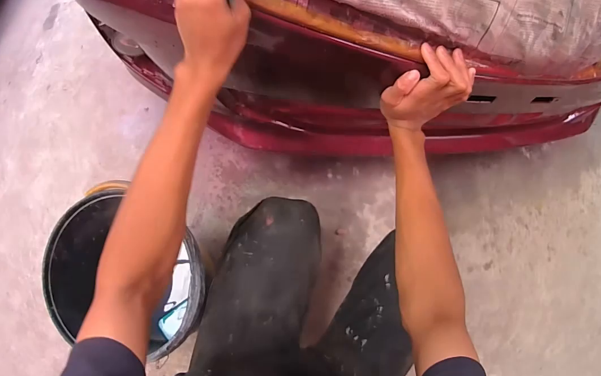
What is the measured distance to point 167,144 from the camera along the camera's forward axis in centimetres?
33.6

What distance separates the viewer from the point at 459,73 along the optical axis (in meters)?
0.39

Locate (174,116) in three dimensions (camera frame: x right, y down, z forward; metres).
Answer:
(-0.131, -0.074, 0.342)

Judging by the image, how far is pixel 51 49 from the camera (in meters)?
1.10

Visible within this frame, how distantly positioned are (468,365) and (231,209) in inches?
28.24

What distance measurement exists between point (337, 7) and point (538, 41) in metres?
0.26

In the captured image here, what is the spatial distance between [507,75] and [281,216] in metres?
0.40

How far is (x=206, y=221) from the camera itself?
2.903ft

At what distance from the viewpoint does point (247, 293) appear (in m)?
0.49

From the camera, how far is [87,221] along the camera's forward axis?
23.34 inches

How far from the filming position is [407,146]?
1.553 feet

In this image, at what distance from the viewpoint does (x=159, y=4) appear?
0.38 meters

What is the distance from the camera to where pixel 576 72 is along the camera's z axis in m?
0.39

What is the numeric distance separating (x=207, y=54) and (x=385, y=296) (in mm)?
438

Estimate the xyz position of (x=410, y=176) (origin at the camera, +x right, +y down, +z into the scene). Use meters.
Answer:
(0.147, -0.014, 0.451)

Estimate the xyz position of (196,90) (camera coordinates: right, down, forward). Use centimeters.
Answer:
(-10.8, -10.2, 34.5)
